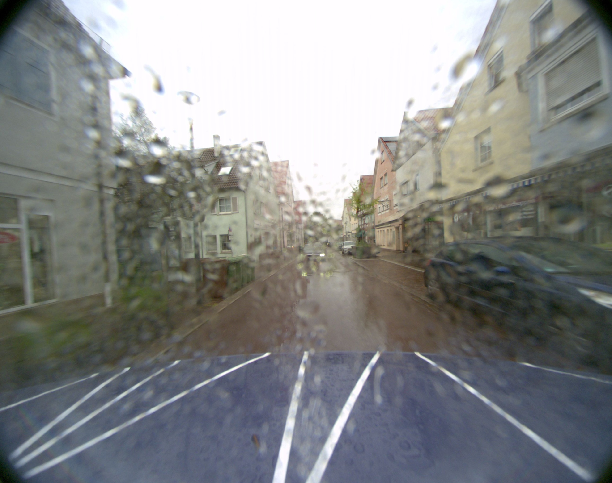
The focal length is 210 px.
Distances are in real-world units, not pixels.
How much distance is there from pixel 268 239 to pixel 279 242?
369 cm

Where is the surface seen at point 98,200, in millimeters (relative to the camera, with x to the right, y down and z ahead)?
(-5088, -1064, 5230)

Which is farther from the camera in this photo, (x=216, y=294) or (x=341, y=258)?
(x=341, y=258)

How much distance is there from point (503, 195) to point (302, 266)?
10.8m

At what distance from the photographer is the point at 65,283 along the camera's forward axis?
4.70 meters

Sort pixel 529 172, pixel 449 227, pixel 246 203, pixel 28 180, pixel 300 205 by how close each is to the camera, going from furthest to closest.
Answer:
1. pixel 300 205
2. pixel 246 203
3. pixel 449 227
4. pixel 529 172
5. pixel 28 180

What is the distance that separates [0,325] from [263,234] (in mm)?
16580

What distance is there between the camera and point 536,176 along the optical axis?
6475mm

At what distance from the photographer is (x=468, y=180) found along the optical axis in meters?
10.3

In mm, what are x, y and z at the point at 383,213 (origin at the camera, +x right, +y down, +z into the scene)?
(9147, -3603, 25787)

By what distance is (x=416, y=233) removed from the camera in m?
20.3

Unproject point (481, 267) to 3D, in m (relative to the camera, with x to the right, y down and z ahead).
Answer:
(3.27, 0.45, 4.04)

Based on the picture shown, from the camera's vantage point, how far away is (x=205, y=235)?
1781 cm

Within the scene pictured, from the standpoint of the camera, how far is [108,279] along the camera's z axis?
5563mm

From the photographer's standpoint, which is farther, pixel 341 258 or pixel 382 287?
pixel 341 258

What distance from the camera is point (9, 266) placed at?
4210 millimetres

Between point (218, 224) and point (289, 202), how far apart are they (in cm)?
1721

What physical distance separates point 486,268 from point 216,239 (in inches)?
707

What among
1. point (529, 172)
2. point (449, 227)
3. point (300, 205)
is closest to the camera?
point (529, 172)

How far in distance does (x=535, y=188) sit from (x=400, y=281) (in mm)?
5009

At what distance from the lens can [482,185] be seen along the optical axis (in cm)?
943

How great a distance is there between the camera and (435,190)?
1331 cm

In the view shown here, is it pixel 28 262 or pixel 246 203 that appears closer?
pixel 28 262
